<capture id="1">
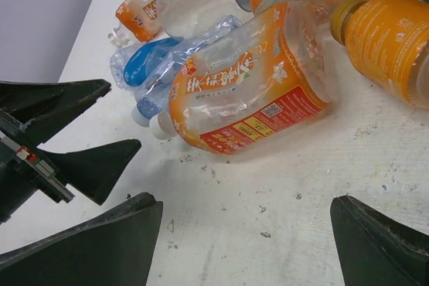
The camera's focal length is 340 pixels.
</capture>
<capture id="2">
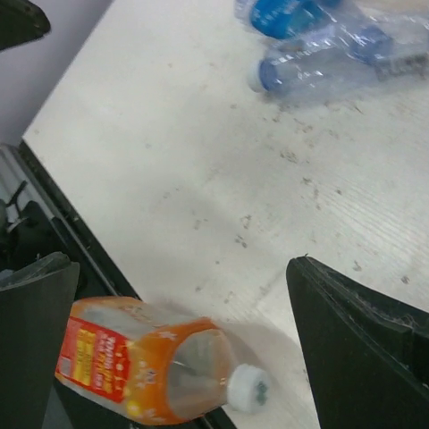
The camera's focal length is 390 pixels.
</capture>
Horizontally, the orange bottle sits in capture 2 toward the left.
